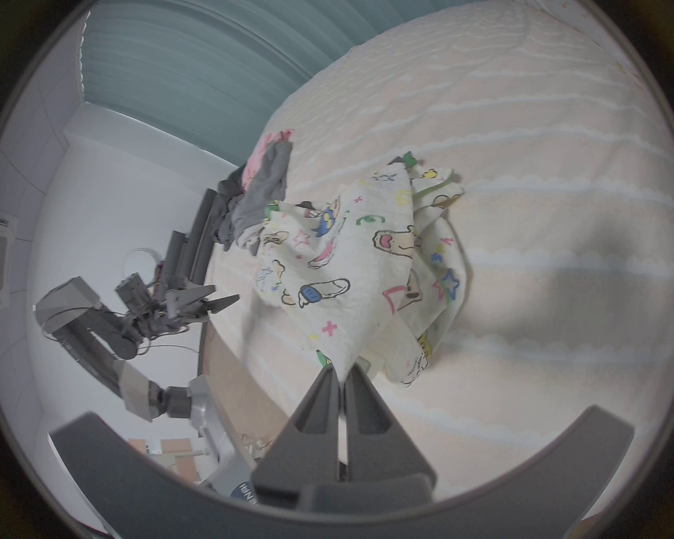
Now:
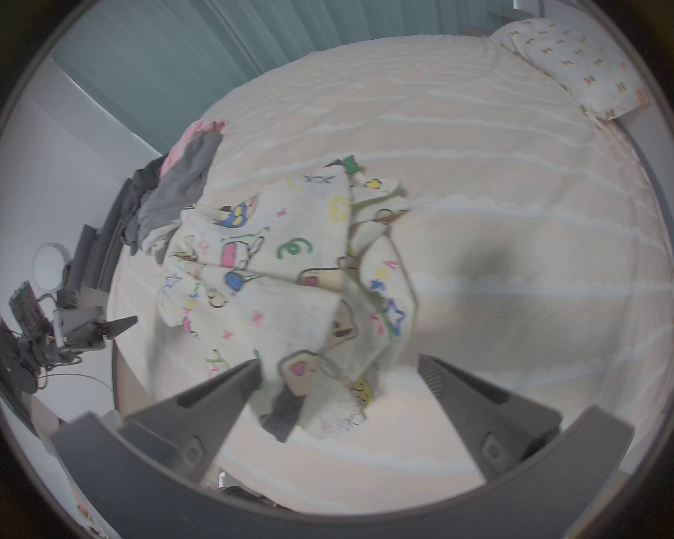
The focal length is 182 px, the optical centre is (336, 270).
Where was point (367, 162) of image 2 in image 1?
[424, 155]
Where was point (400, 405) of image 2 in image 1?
[454, 363]
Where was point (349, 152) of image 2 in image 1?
[407, 147]
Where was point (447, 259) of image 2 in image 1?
[498, 235]
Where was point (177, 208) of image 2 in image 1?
[265, 210]
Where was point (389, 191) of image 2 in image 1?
[444, 179]
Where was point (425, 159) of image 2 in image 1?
[475, 144]
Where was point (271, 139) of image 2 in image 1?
[338, 142]
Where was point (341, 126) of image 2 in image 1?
[397, 123]
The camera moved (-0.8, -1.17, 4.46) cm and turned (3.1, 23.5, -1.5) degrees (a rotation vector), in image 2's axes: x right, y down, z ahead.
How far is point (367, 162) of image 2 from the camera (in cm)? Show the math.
In image 1: (424, 155)
Lens distortion: too large to triangulate
Estimated depth ≈ 19.3 cm
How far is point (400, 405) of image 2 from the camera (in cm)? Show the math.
In image 1: (454, 363)
Lens distortion: too large to triangulate
Estimated depth ≈ 11.7 cm
